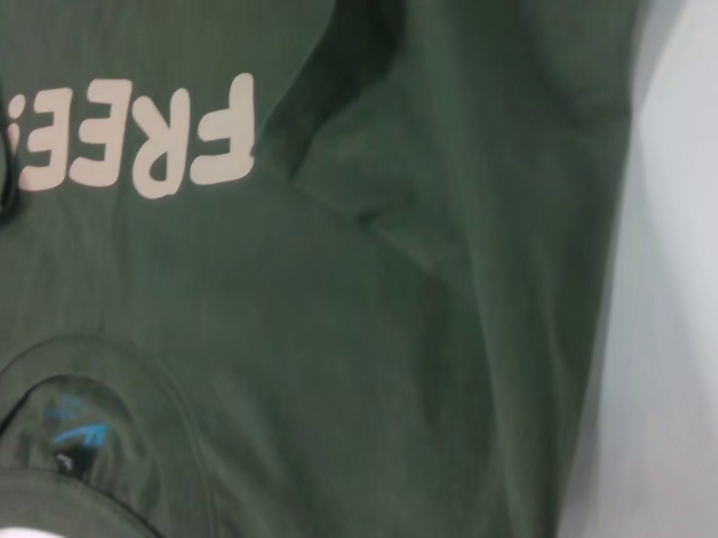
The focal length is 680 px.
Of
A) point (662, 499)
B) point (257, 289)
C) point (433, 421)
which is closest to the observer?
point (662, 499)

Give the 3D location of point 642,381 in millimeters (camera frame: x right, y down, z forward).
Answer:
(85, 34, 210)

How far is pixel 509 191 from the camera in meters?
0.224

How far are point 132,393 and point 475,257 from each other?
17.0cm

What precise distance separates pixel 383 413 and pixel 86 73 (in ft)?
0.776

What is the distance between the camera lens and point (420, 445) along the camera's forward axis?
23.9cm

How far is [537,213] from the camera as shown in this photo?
22.0 centimetres

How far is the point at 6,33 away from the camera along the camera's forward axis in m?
0.389

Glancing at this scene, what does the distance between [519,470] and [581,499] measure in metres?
0.021

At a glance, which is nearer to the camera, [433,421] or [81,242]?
[433,421]

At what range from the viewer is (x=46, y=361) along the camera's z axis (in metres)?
0.334

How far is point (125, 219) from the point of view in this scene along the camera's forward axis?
32.2 centimetres

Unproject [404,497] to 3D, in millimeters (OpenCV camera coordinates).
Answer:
(14, 79, 239)

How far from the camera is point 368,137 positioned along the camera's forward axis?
26.2 centimetres

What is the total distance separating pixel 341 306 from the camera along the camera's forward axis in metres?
0.260

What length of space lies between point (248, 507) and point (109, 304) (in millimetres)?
119

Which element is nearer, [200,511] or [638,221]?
[638,221]

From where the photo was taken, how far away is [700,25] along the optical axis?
0.214 m

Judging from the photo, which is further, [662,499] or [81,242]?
[81,242]

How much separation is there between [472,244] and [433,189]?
30 mm

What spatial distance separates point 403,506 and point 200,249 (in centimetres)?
13.9

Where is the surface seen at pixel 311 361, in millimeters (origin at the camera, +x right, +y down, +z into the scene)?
(-21, 35, 263)

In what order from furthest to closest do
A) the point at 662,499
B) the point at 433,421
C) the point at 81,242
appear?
the point at 81,242, the point at 433,421, the point at 662,499
